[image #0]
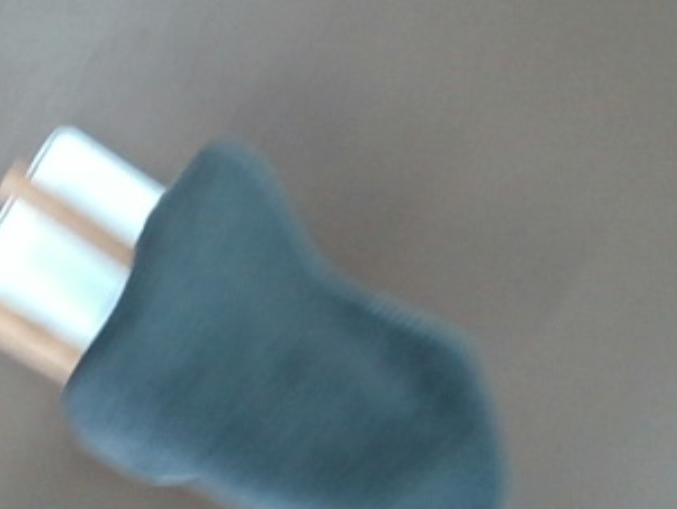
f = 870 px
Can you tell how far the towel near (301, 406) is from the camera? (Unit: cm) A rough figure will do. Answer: It's about 34 cm away.
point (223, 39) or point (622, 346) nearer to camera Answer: point (223, 39)
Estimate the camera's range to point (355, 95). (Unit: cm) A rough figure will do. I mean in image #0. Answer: I'd say 45 cm.
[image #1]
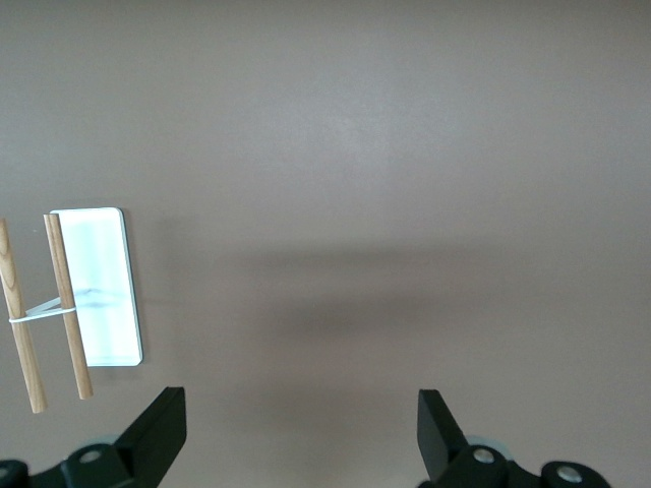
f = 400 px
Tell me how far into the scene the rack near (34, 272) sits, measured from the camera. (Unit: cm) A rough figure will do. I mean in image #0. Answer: 42 cm.
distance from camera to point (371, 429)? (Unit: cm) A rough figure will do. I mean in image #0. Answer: I'd say 35 cm.
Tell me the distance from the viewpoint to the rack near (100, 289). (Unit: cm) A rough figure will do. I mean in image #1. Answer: It's roughly 58 cm from the lens.
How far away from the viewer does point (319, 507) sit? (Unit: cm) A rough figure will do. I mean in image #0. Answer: 34 cm.
